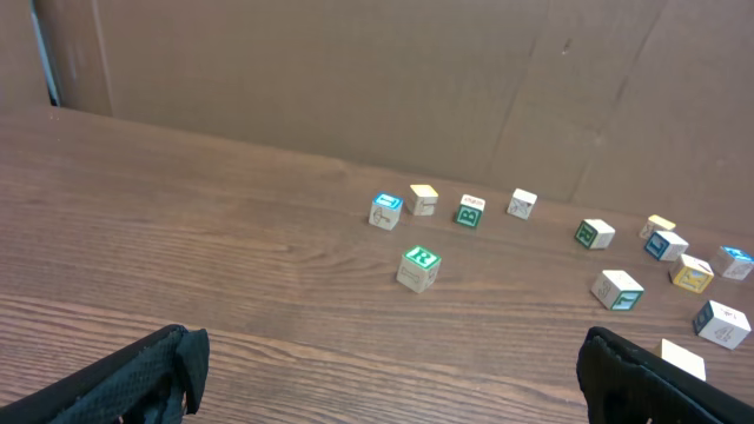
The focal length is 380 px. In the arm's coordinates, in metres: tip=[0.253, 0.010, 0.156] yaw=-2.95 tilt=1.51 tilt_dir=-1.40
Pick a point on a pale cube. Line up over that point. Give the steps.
Pale cube: pixel (721, 324)
Spot straight below the gripper: below the picture
Gap right in the picture ≈ 0.370 m
Gap up in the picture ≈ 0.203 m
Picture right, in the arm's axes = (cos(yaw), sin(yaw)) = (cos(-2.95), sin(-2.95)) = (-0.982, -0.190)
Picture up, in the arm's axes = (-sin(yaw), cos(yaw)) = (0.190, -0.982)
Move = gap right × picture right + gap up × picture up = 0.370 × (-0.982, -0.190) + 0.203 × (0.190, -0.982) = (-0.325, -0.270) m
Goal = tip + move = (0.253, 0.010) + (-0.325, -0.270) = (-0.072, -0.260) m
Distance to move = √((-0.325)² + (-0.270)²) = 0.423 m
Lined up before moving (within 0.02 m)? 0.423 ≥ 0.02, so no
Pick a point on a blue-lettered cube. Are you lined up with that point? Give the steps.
Blue-lettered cube: pixel (385, 204)
Spot straight below the gripper: below the picture
Gap right in the picture ≈ 0.036 m
Gap up in the picture ≈ 0.330 m
Picture right, in the arm's axes = (cos(yaw), sin(yaw)) = (cos(-2.95), sin(-2.95)) = (-0.982, -0.190)
Picture up, in the arm's axes = (-sin(yaw), cos(yaw)) = (0.190, -0.982)
Move = gap right × picture right + gap up × picture up = 0.036 × (-0.982, -0.190) + 0.330 × (0.190, -0.982) = (0.027, -0.331) m
Goal = tip + move = (0.253, 0.010) + (0.027, -0.331) = (0.280, -0.321) m
Distance to move = √(0.027² + (-0.331)²) = 0.332 m
Lined up (within 0.02 m)? 0.332 ≥ 0.02, so no
